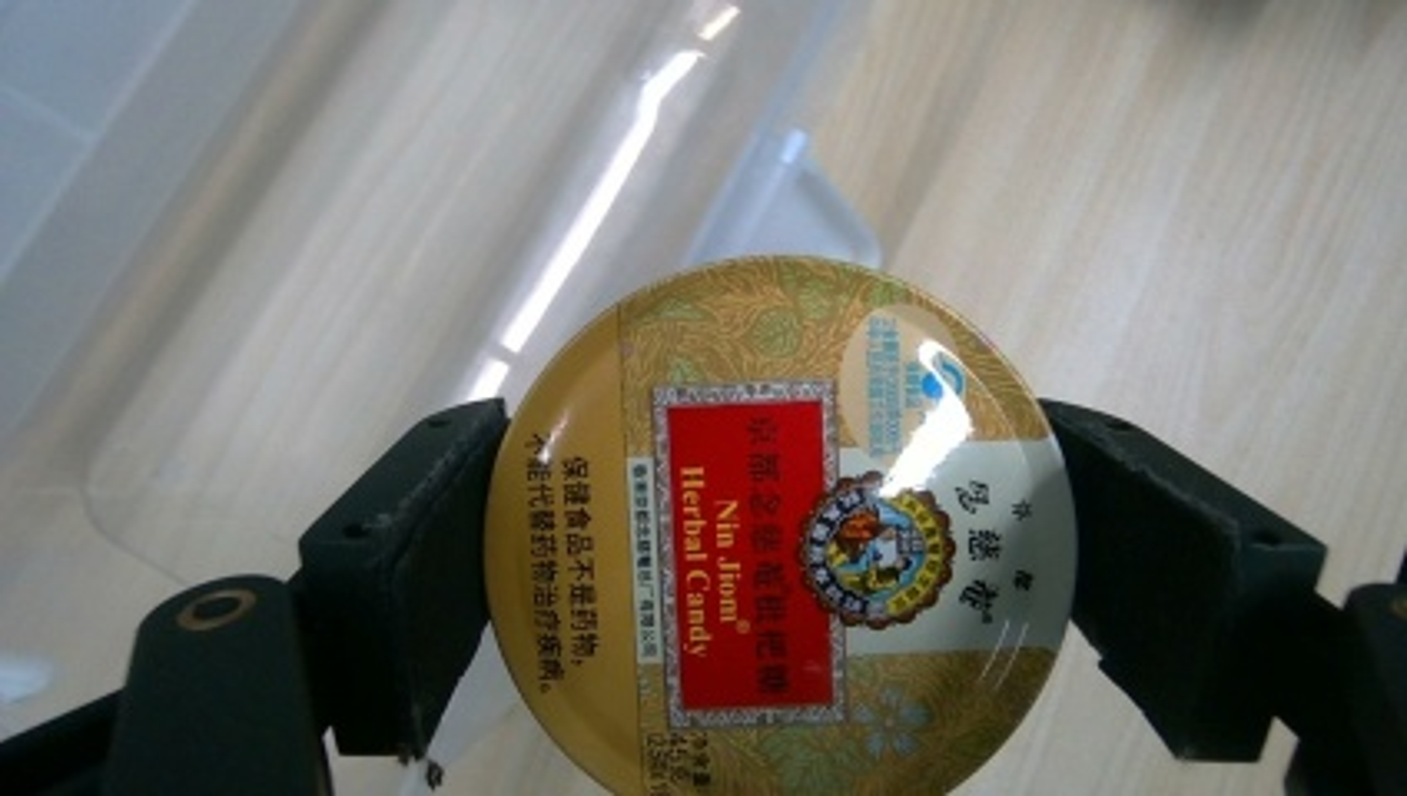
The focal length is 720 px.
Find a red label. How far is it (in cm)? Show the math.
Position in the image: (744, 446)
Edge pixels: (744, 406), (756, 705)
Size in the image = √((756 - 744)² + (705 - 406)²) = 299 px
Physical size ≈ 3.3 cm
Distance from the camera = focal length × physical size / size in the image = 720 × 3.3 / 299 = 7.9 cm
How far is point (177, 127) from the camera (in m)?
0.269
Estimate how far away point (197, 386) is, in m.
0.253
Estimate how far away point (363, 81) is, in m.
0.269
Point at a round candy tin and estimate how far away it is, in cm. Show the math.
Position in the image: (778, 555)
Edge pixels: (489, 525), (1073, 525)
Size in the image = 1073 - 489 = 584 px
Physical size ≈ 6.5 cm
Distance from the camera = focal length × physical size / size in the image = 720 × 6.5 / 584 = 8.0 cm
